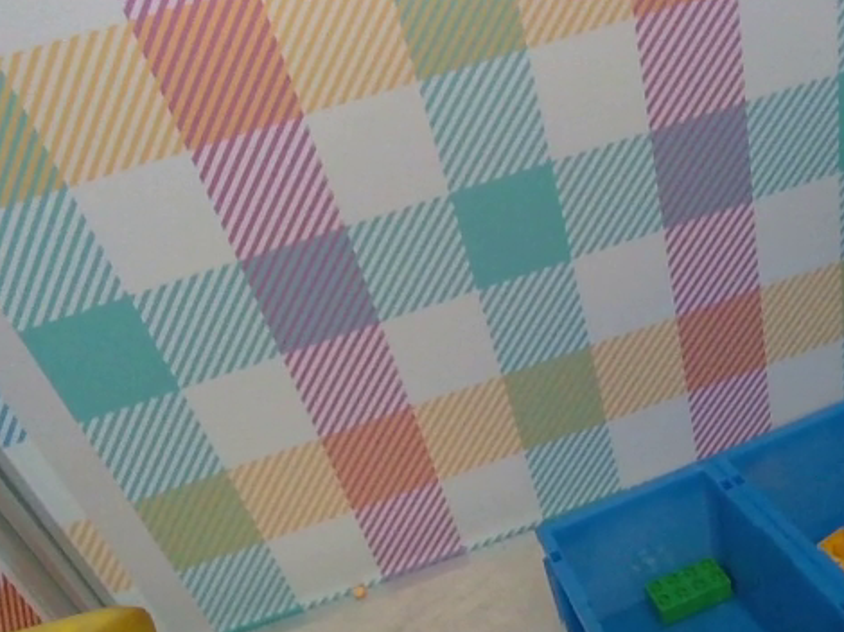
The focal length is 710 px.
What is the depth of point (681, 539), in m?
0.564
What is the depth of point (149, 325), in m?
0.552
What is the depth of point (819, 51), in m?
0.585
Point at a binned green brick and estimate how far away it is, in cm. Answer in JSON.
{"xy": [692, 589], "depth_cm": 56.5}
